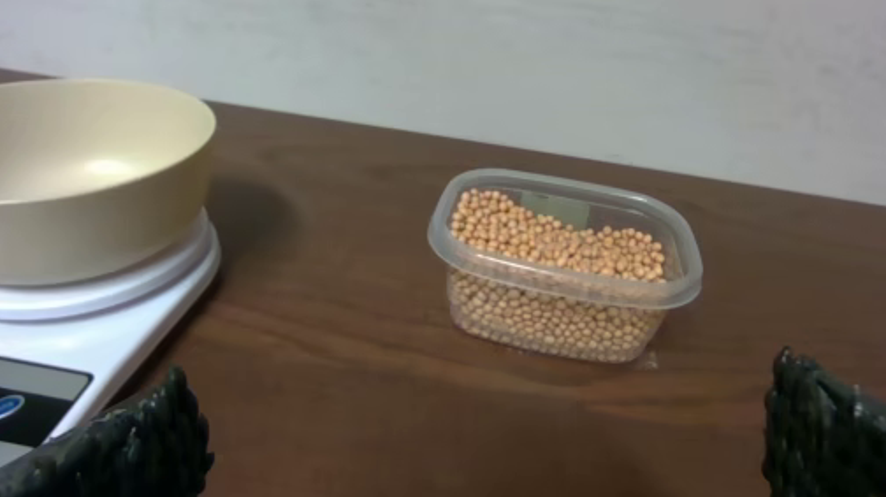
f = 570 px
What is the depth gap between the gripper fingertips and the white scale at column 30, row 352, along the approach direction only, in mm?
Around 152 mm.

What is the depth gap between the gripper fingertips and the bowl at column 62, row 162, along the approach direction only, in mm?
Around 279 mm.

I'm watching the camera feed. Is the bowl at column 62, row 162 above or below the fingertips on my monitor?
Above.

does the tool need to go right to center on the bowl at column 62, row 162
No.

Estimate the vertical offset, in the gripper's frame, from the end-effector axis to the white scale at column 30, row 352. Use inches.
Down: 4.1 in.

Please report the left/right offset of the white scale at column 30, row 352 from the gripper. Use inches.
Left: 8.6 in.

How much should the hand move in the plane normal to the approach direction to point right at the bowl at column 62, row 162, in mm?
Left: 271 mm; down: 48 mm.

